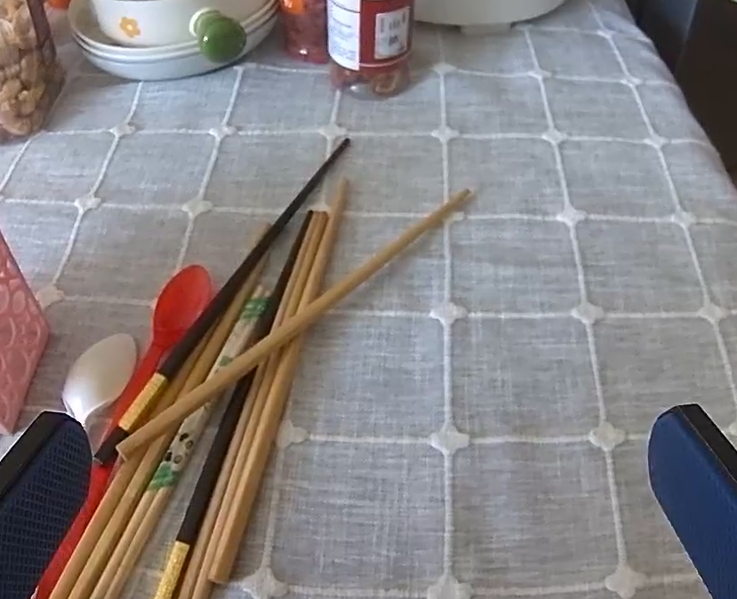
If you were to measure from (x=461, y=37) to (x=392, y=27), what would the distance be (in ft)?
0.371

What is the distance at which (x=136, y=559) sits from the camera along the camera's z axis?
0.252 metres

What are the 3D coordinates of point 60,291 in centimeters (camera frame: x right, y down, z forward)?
(-17.4, -0.1, 34.1)

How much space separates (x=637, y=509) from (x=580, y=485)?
29mm

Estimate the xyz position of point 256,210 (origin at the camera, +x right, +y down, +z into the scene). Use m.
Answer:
(-0.066, -0.052, 0.379)

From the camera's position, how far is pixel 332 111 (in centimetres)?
43.5

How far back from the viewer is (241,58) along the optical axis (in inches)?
18.30

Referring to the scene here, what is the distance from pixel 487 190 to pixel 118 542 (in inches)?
11.11

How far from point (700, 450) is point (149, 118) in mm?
425

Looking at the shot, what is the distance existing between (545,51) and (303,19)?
0.193 metres

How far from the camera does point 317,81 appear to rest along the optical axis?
45.7cm

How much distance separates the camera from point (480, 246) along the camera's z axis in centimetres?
36.2

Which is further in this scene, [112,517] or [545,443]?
[545,443]

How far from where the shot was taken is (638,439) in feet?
0.936

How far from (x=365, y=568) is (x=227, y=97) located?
0.332 m

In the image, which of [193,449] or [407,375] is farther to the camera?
[407,375]

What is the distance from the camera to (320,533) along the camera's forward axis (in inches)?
10.37

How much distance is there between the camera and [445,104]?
43.6 cm

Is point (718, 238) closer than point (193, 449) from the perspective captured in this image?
No

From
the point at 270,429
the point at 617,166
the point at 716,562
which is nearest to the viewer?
the point at 716,562

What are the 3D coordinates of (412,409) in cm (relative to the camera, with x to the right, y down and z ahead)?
(2.0, 5.1, 30.0)

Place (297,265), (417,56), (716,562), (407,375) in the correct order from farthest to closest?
(417,56) → (297,265) → (407,375) → (716,562)

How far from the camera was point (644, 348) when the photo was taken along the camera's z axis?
315 mm
